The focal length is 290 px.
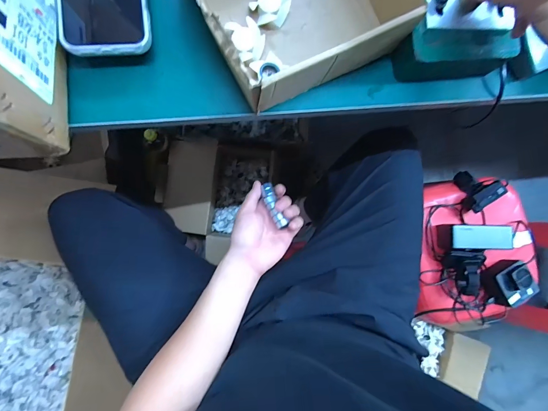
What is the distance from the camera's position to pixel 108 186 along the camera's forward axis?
0.701 meters

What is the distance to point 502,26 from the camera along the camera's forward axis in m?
0.311

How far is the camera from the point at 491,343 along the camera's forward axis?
1.137m

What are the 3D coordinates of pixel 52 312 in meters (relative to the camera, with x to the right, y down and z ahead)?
(-0.504, 0.244, 0.666)

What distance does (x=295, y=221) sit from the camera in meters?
0.437

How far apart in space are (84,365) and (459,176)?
0.902 m

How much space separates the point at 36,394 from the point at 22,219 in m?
0.412

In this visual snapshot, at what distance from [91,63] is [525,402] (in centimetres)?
154.9

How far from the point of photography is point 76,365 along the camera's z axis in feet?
2.016

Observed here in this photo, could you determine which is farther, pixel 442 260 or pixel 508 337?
pixel 508 337

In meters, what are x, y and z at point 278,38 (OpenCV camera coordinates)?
(0.005, -0.190, 0.332)

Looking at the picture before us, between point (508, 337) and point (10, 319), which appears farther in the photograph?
point (508, 337)

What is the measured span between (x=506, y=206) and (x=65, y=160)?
4.128 feet

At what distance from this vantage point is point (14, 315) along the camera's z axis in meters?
0.673

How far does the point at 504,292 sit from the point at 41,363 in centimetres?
102.7

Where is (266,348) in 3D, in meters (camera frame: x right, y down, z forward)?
(-0.010, 0.184, 0.377)

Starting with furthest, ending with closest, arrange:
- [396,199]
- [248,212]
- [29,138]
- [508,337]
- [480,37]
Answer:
[508,337]
[396,199]
[248,212]
[480,37]
[29,138]

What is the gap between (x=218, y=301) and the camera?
39.4 cm

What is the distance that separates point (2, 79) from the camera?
21.6 cm

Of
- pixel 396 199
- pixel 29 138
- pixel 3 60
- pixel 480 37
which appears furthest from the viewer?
pixel 396 199

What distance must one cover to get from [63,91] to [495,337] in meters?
1.491

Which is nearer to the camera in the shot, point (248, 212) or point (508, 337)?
point (248, 212)

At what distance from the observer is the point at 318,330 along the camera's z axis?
14.98 inches
